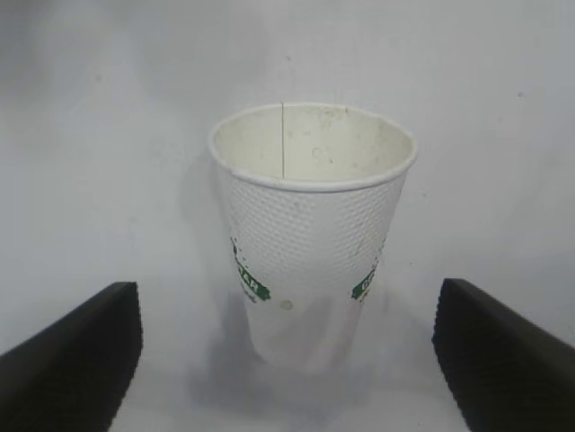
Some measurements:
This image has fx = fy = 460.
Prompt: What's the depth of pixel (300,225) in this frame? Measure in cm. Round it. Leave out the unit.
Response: 18

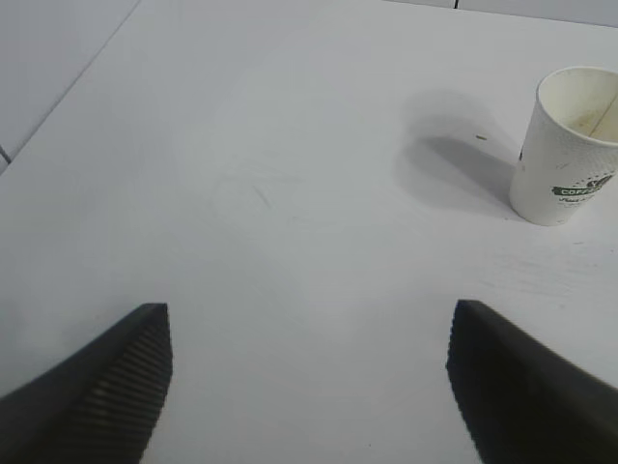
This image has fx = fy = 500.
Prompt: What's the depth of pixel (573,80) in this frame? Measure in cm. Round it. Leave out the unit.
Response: 39

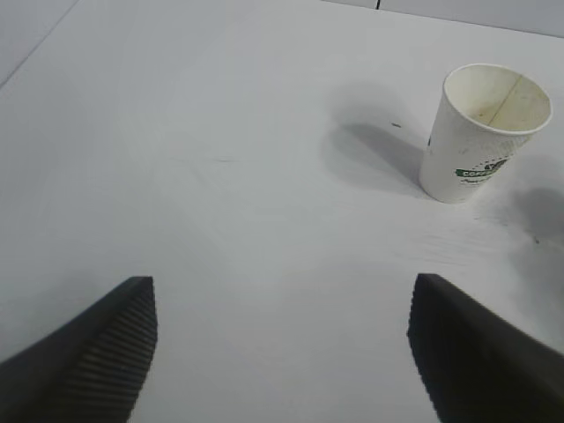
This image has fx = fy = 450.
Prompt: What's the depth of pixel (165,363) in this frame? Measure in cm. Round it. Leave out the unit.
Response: 34

